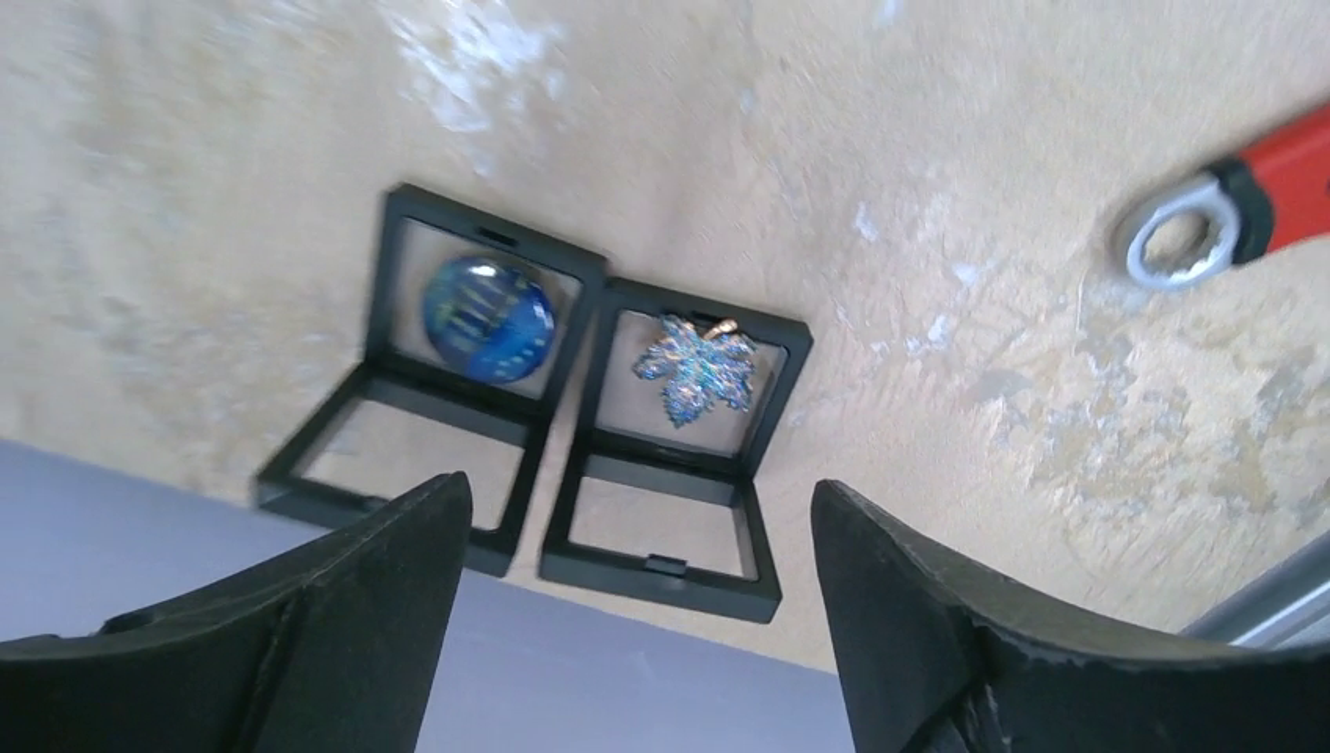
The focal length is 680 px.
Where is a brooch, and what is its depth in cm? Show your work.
Position in the image: (704, 361)
Endpoints: (632, 368), (748, 377)
Size in pixels = √((748 - 632)² + (377 - 368)²) = 116 px
True size ≈ 3.9 cm
Depth = focal length × true size / size in pixels = 680 × 3.9 / 116 = 22.9 cm
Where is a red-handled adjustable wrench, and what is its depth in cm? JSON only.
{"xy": [1258, 195], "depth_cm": 18.0}
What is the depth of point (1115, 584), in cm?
29.6
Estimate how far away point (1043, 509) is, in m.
0.271
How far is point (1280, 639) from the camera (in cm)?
29.5
